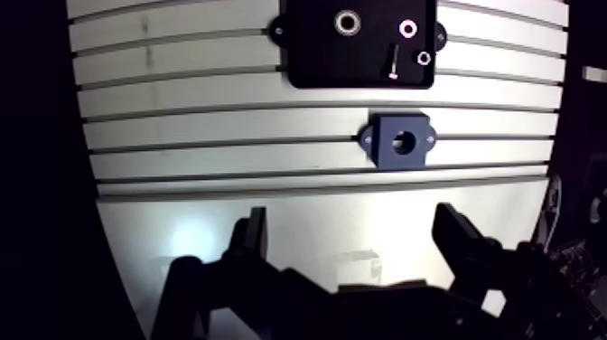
* **which nearer the surface at (124, 196) or the surface at (79, 38):** the surface at (79, 38)
* **depth to the surface at (375, 175):** 50.7 cm
* **the surface at (473, 32) camera depth:** 42.2 cm
* **depth separation the surface at (386, 117) to the surface at (414, 221):** 9.1 cm
* **the surface at (79, 38) to the surface at (414, 221) straight line:** 58.4 cm
* **the surface at (543, 235) distance to camera:** 56.5 cm
